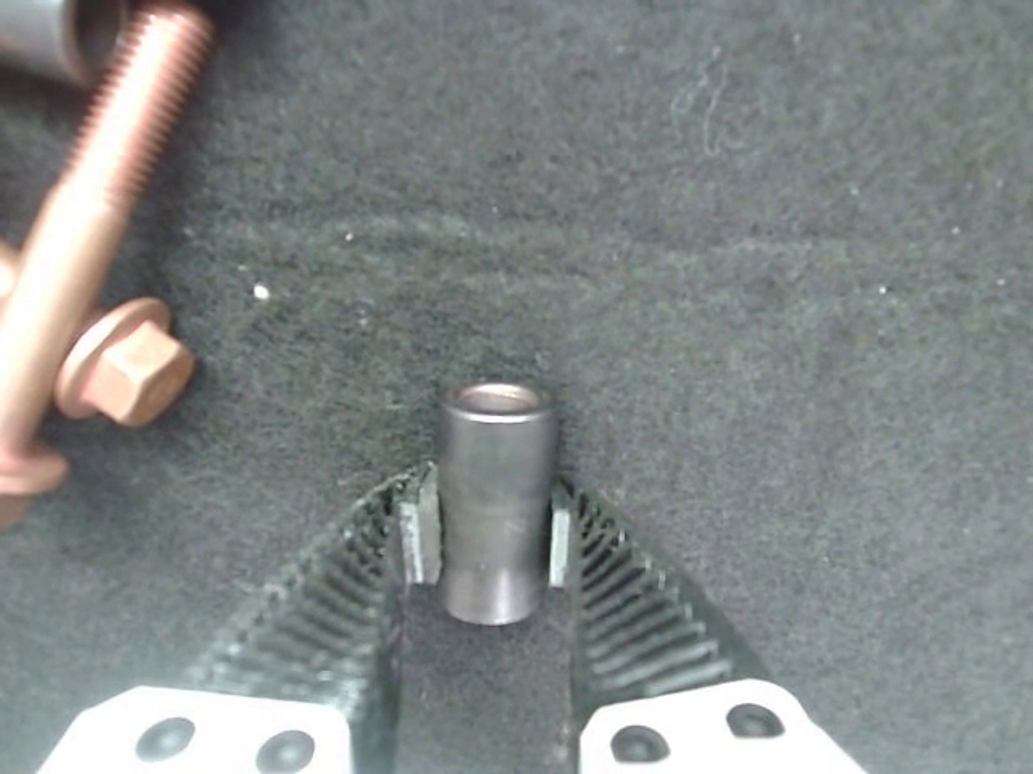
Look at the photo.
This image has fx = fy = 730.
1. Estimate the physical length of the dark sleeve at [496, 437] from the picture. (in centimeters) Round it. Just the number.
4
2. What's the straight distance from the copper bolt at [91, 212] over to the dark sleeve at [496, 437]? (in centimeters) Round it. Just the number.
6
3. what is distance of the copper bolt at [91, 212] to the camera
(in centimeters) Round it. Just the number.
10
